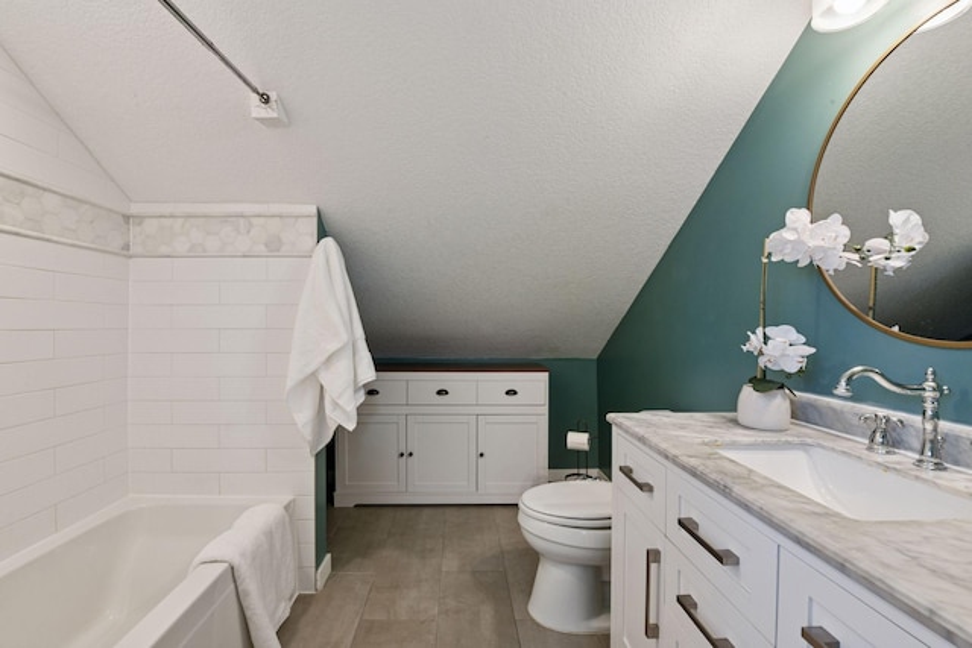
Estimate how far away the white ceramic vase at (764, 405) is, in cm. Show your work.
Endpoints: (736, 407), (791, 407)
Real size ≈ 15.0 cm
Size in pixels = 791 − 736 = 55 px
Focal length ≈ 480 px
Distance from the camera = focal length × real size / size in pixels = 480 × 15.0 / 55 = 130.9 cm
